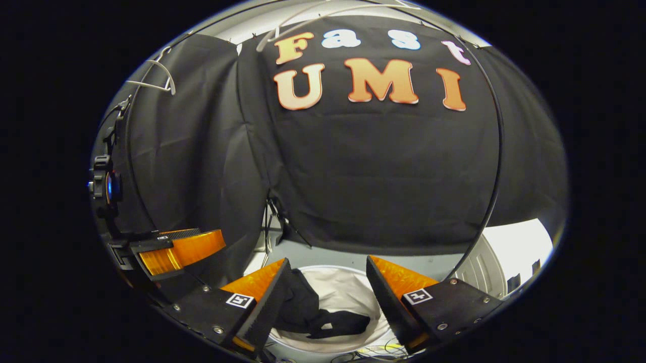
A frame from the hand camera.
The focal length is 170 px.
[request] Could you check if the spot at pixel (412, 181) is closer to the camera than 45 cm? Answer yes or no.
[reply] No.
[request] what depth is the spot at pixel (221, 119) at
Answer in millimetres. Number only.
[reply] 780
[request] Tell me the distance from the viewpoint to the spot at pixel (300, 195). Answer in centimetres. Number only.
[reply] 102.8
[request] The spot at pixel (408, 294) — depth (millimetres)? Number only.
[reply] 62
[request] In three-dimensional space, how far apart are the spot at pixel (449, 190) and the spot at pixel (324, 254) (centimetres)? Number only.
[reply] 91.4
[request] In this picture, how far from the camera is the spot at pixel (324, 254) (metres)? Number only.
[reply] 1.000
